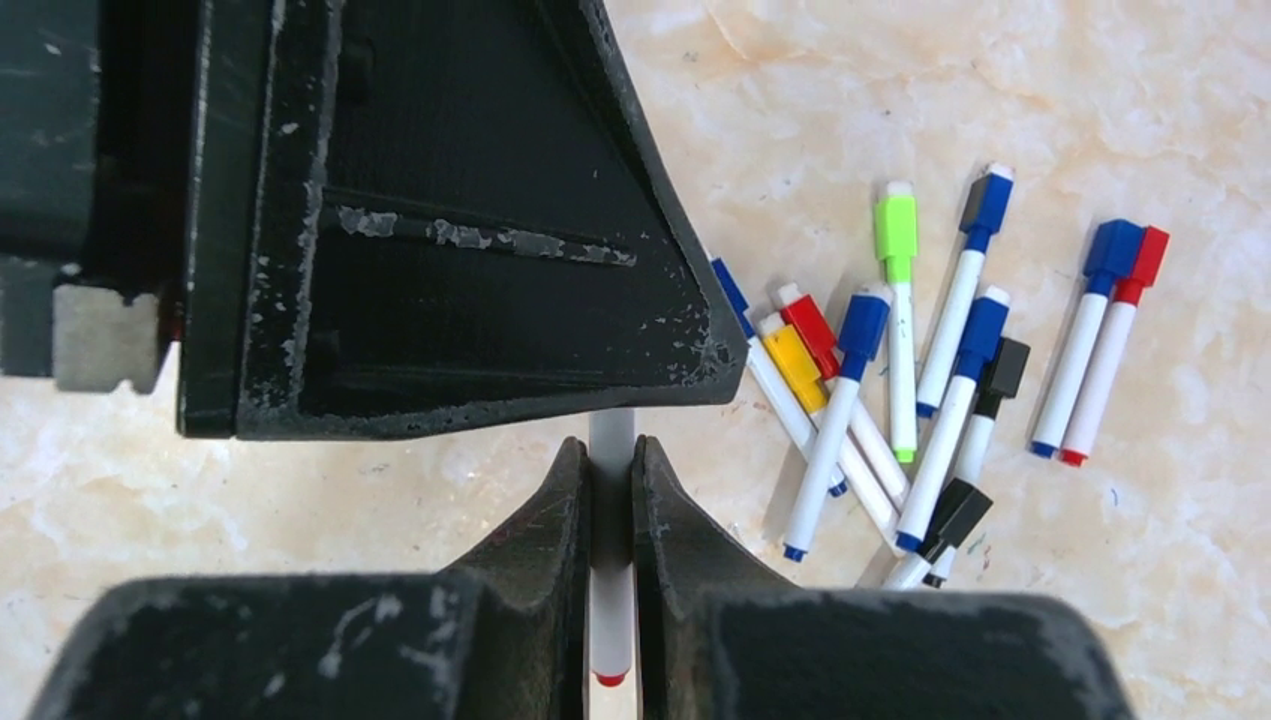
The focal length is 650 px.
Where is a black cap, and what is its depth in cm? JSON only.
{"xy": [1003, 371], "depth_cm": 25.8}
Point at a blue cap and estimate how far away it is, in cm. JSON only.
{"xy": [1118, 236], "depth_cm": 26.5}
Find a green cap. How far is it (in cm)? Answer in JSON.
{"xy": [898, 206], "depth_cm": 26.0}
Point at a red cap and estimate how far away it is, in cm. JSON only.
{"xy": [1141, 278], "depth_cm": 26.5}
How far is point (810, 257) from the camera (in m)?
0.268
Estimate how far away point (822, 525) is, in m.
0.260
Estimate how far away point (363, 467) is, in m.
0.248
